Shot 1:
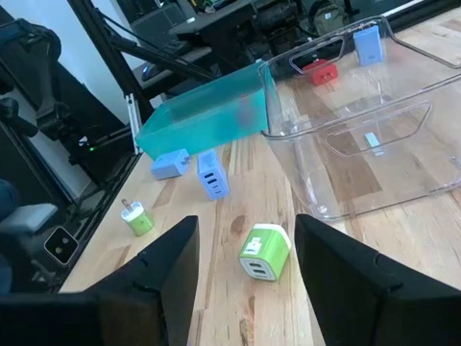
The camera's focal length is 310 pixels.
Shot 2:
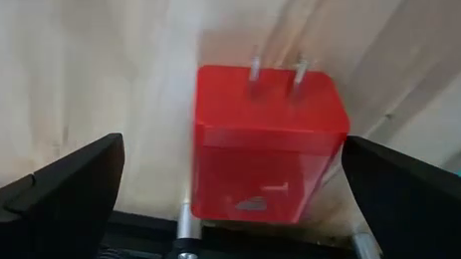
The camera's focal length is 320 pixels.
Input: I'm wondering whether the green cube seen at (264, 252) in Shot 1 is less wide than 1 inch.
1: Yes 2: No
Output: 2
